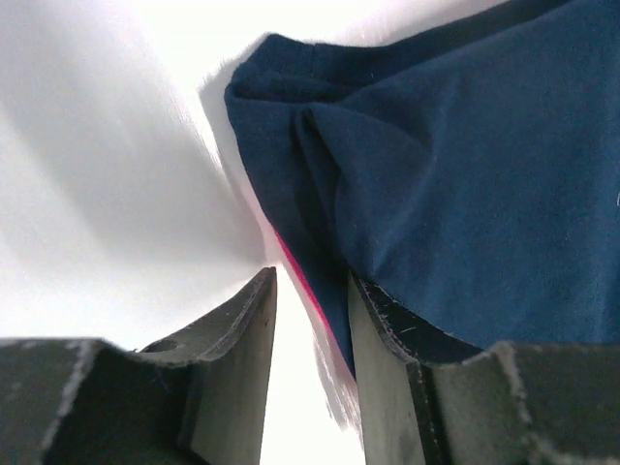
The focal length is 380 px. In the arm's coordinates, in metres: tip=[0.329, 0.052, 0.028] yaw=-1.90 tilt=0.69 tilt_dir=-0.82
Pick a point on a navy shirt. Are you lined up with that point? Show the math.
Navy shirt: at (465, 194)
Spot straight below the gripper: (306, 270)
Offset right in the picture ≈ 0.068 m
Offset up in the picture ≈ 0.029 m
Picture right, in the arm's axes = (cos(yaw), sin(yaw)) = (cos(-1.90), sin(-1.90)) = (-0.323, -0.946)
Picture up, in the arm's axes = (-sin(yaw), cos(yaw)) = (0.946, -0.323)
Move = offset right × picture right + offset up × picture up = 0.068 × (-0.323, -0.946) + 0.029 × (0.946, -0.323) = (0.005, -0.074) m
New position = tip + move = (0.329, 0.052) + (0.005, -0.074) = (0.334, -0.022) m
Distance to move = √(0.005² + (-0.074)²) = 0.074 m
Lined up (within 0.02 m)? 0.074 ≥ 0.02, so no
